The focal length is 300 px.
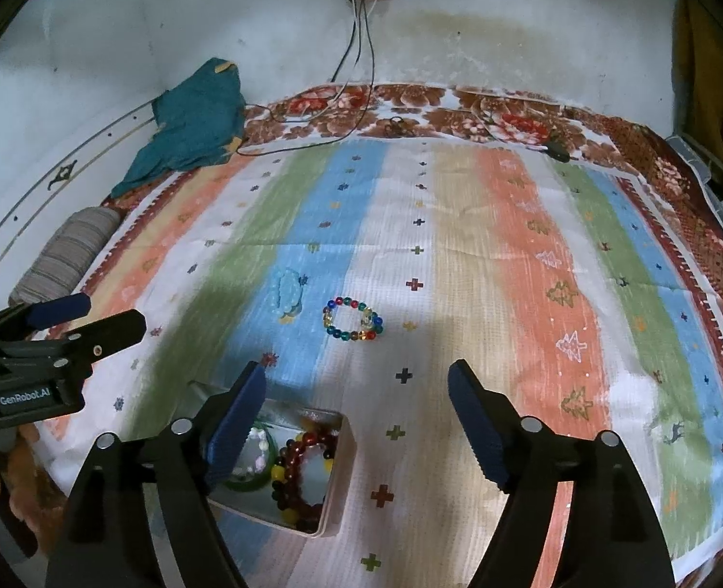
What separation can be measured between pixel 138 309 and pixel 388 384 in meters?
0.390

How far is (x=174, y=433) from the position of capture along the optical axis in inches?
2.64

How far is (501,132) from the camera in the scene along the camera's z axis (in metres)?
0.640

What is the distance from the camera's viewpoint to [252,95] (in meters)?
0.899

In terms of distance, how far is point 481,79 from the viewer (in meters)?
0.715

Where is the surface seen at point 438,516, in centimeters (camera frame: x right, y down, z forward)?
(6.1, 17.6, 18.0)

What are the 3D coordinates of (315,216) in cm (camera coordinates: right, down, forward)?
(-7.5, -12.5, 46.6)

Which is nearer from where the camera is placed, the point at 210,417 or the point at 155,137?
the point at 210,417

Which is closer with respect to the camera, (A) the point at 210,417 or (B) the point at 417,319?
(A) the point at 210,417

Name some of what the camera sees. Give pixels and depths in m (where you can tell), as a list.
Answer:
- light blue bead bracelet [288,294]
- multicoloured bead bracelet [352,319]
- small metal tin [340,484]: 0.177 m

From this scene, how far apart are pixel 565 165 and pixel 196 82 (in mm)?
1270

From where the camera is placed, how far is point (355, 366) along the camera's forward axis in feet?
0.944

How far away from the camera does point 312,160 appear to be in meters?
0.609

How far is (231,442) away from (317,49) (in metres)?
1.102

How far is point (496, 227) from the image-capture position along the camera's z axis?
0.400 metres

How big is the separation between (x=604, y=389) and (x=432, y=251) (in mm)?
275

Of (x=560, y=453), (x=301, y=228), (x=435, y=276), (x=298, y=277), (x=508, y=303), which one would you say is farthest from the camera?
(x=301, y=228)

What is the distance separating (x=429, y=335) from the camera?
0.982 feet
